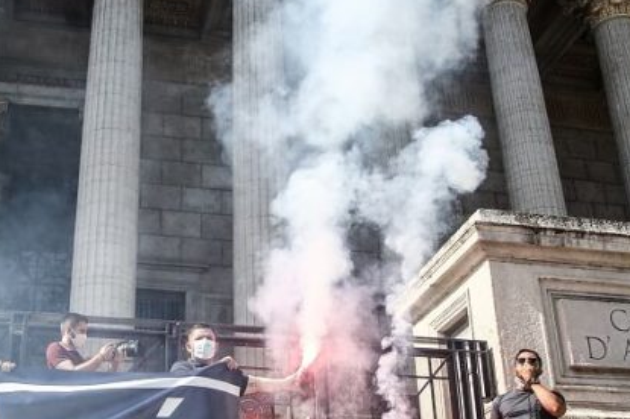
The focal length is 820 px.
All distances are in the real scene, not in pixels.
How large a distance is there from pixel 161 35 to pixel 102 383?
54.4 ft

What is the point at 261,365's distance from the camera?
1410cm

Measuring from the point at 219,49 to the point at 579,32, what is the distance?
8818mm

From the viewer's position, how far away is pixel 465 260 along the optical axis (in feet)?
25.1

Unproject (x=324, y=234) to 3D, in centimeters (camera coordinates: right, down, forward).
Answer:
(13, 51, 1582)

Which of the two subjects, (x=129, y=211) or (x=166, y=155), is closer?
(x=129, y=211)

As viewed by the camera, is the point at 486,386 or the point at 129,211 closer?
the point at 486,386

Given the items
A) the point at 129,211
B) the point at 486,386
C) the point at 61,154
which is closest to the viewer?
the point at 486,386

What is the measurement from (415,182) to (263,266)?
6.87 meters

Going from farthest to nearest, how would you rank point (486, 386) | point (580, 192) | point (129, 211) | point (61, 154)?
point (580, 192), point (61, 154), point (129, 211), point (486, 386)

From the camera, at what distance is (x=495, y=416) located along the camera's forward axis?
598 centimetres

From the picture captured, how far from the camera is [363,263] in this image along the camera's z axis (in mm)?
18611

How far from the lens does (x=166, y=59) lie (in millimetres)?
20633

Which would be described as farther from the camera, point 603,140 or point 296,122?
point 603,140

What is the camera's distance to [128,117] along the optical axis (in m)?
14.9

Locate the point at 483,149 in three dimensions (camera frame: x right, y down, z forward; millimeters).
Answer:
(4195, -1465, 21864)

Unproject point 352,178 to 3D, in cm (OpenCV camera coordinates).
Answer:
(72, -60, 1717)

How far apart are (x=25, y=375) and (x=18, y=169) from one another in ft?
46.9

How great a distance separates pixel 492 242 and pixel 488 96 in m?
15.3

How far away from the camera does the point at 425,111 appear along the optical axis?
20.7 meters

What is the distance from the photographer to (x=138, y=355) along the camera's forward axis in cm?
1030

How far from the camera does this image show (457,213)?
20.6 metres

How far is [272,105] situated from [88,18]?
7.48m
